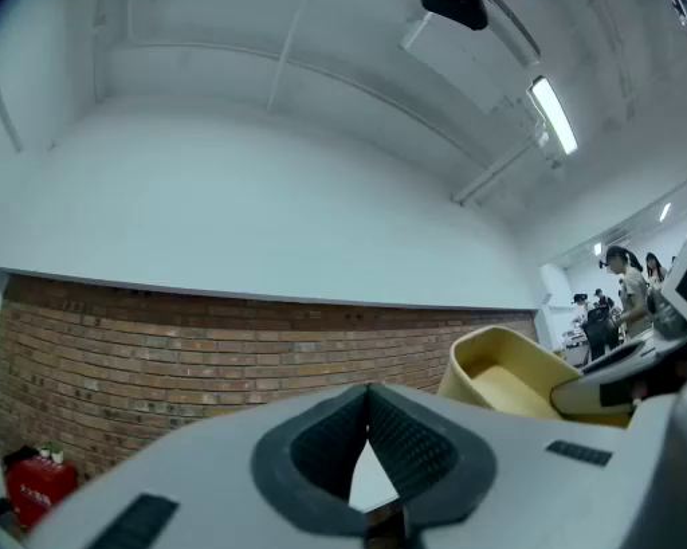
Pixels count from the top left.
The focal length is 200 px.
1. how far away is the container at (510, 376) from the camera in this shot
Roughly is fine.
143 millimeters
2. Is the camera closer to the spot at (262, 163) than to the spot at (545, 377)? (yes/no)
no
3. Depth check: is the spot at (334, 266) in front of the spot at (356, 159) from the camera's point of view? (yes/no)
yes
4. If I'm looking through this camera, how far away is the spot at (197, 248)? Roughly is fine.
841 millimeters
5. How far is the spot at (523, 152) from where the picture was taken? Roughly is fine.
1418 millimeters
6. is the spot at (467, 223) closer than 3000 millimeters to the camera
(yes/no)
yes
